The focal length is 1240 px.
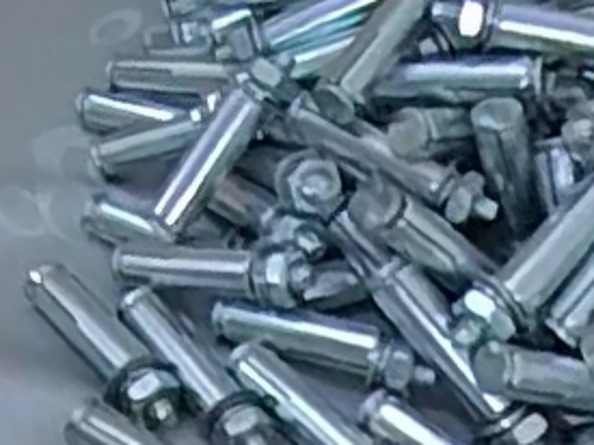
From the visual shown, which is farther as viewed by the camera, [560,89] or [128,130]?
[128,130]

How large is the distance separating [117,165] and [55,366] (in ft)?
0.230

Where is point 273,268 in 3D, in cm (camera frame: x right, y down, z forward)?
(-0.6, 1.1, 29.3)

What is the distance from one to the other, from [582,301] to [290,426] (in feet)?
0.234

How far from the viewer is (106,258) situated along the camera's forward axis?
31.5cm

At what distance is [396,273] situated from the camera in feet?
0.949

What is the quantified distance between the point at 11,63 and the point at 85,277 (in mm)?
103

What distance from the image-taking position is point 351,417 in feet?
0.942

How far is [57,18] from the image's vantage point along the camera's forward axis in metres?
0.397

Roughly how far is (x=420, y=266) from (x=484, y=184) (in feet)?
0.088

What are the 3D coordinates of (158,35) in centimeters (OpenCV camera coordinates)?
(-4.4, -6.0, 39.1)

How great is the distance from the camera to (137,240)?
1.030 ft

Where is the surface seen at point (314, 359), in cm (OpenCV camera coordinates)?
(0.4, 3.2, 29.5)

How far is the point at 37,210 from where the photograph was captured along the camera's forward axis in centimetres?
33.2

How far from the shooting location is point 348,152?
0.309 meters

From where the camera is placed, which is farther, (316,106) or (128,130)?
(128,130)

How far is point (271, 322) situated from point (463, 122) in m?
0.067

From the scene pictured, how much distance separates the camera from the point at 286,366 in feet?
0.965

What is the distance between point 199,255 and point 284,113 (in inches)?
1.64

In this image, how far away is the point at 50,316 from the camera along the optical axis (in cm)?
30.2

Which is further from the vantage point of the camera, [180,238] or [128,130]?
[128,130]
